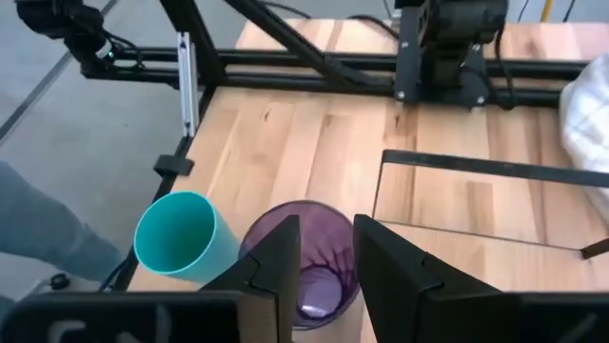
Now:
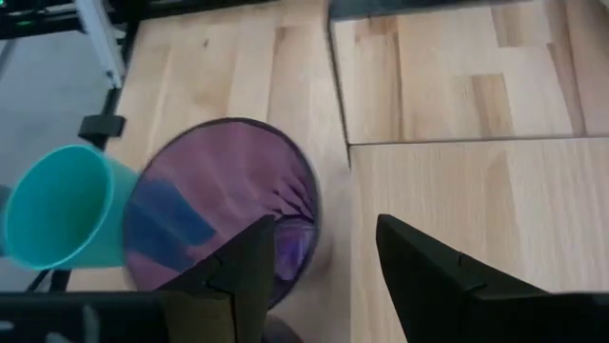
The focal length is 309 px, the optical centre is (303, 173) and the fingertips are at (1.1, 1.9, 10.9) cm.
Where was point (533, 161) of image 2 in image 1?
[503, 256]
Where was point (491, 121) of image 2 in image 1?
[478, 220]
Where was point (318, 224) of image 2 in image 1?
[347, 283]
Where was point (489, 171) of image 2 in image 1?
[471, 258]
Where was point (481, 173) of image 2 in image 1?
[466, 259]
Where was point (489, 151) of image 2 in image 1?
[473, 243]
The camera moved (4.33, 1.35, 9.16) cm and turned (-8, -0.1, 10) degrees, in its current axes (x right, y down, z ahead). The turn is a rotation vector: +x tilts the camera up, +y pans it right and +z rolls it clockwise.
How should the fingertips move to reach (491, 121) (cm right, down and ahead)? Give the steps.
In image 1: (478, 220)
Lens distortion: small
Corrected for the turn = (478, 220) rotated by (8, 0.1, -10) degrees = (480, 146)
Parallax in y = 146 - 121 = 25 px
Pixels from centre = 146 - 173 = -27 px
Depth = (focal length · move down - pixels from centre · move ahead) / parallax = (309 · 1.35 - (-27) · 9.16) / 25 = (417.15 - (-247.32)) / 25 = 664.47 / 25 = 26.6 cm
Right of the camera ≈ 16.4 cm
Down from the camera ≈ -4.5 cm
From the fingertips = (right, down, depth) - fingertips = (16.4, -4.5, 26.6) - (1.1, 1.9, 10.9) = (15.3, -6.4, 15.7) cm
Between the fingers? no
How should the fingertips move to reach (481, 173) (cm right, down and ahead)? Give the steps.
In image 1: (466, 259)
Lens distortion: small
Corrected for the turn = (466, 259) rotated by (8, 0.1, -10) degrees = (472, 186)
Parallax in y = 186 - 173 = 13 px
Pixels from centre = 186 - 173 = 13 px
Depth = (focal length · move down - pixels from centre · move ahead) / parallax = (309 · 1.35 - 13 · 9.16) / 13 = (417.15 - 119.08) / 13 = 298.07 / 13 = 22.9 cm
Right of the camera ≈ 13.4 cm
Down from the camera ≈ 0.0 cm
From the fingertips = (right, down, depth) - fingertips = (13.4, 0.0, 22.9) - (1.1, 1.9, 10.9) = (12.3, -1.9, 12.0) cm
Between the fingers? no
